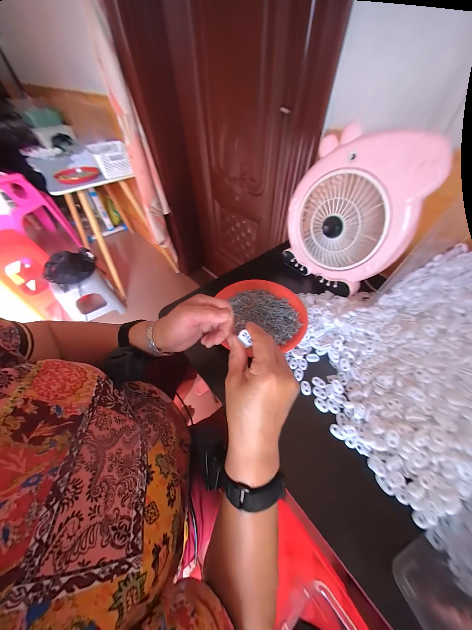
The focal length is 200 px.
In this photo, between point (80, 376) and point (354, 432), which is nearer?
point (80, 376)

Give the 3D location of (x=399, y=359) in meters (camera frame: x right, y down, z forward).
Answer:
(0.264, 0.072, 0.323)

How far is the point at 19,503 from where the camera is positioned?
130mm

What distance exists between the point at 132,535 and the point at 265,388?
0.535 feet

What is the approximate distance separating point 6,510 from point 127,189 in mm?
1462

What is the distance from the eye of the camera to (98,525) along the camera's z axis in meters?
0.16

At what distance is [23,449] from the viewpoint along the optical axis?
15.4 cm

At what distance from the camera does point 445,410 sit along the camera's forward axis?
0.896ft

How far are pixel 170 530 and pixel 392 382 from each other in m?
0.34

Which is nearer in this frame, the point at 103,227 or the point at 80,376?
the point at 80,376

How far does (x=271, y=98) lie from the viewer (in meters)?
0.69

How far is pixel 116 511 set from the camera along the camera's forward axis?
6.72 inches

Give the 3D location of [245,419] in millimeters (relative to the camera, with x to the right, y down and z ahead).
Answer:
(9, 104, 199)

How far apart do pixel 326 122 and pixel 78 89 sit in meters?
1.73

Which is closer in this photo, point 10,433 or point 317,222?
point 10,433

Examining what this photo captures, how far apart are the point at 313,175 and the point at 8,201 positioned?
86.15 inches

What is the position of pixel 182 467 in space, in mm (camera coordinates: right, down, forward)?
(-78, 222, 292)

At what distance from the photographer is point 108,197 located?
6.501ft

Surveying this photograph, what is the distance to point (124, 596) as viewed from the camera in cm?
13.5

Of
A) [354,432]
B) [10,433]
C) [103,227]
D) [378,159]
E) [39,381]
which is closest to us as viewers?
[10,433]

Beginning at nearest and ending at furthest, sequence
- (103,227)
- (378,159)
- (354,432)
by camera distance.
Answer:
(354,432), (378,159), (103,227)

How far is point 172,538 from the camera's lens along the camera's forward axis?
0.20 meters

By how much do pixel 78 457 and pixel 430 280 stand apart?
54.6cm
